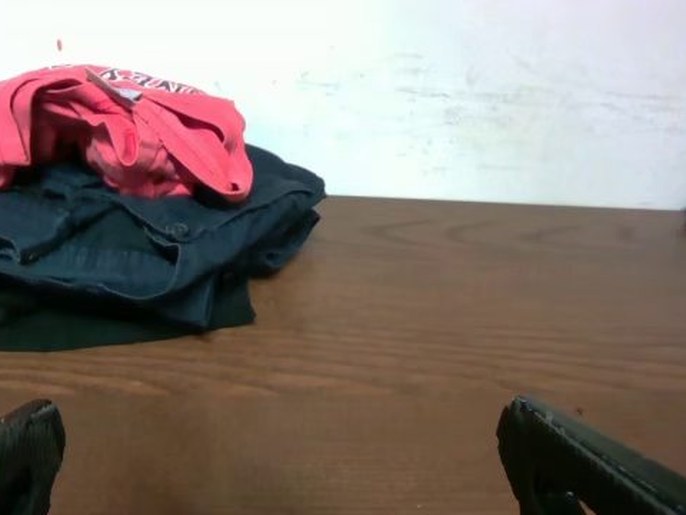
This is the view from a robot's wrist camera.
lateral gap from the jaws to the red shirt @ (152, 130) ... 87 mm left
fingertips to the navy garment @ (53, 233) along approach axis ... 200 mm
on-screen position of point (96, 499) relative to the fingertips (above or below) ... below
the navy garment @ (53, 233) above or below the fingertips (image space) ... above
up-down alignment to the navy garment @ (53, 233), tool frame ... 43 mm down
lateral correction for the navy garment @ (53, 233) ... 146 mm left
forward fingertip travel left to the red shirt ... 243 mm
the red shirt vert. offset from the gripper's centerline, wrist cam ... 13 mm up
